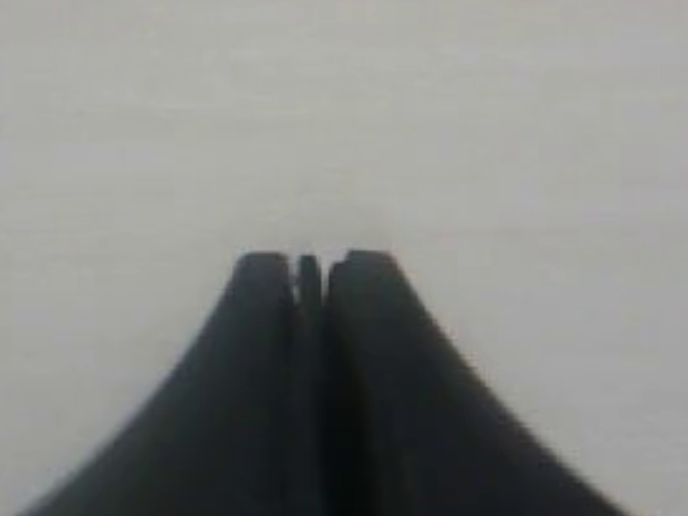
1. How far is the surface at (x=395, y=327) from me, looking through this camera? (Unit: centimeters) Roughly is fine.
approx. 10 cm
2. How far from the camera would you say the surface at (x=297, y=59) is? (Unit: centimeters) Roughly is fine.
approx. 49 cm
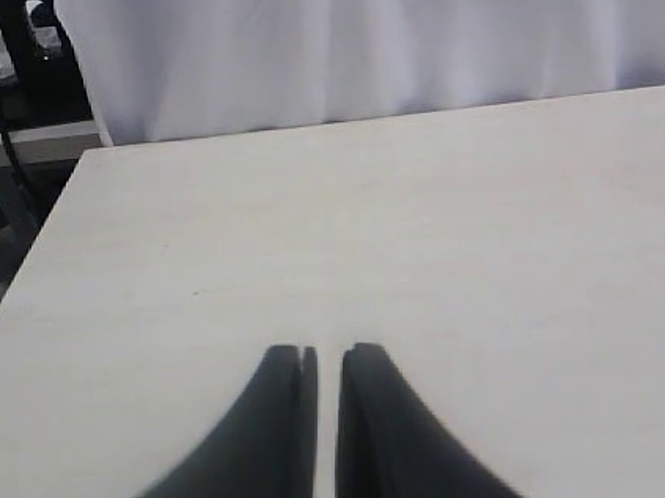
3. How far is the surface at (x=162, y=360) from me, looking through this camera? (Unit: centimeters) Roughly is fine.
approx. 44 cm
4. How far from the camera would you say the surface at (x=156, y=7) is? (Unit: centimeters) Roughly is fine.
approx. 63 cm
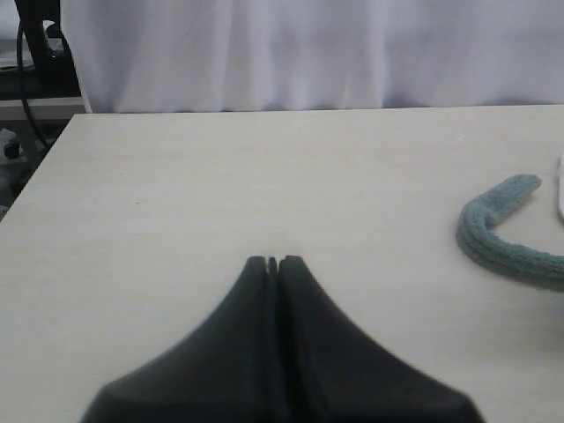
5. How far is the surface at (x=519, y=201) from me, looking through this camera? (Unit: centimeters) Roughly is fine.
approx. 46 cm
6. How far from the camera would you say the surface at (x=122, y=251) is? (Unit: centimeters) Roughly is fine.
approx. 41 cm
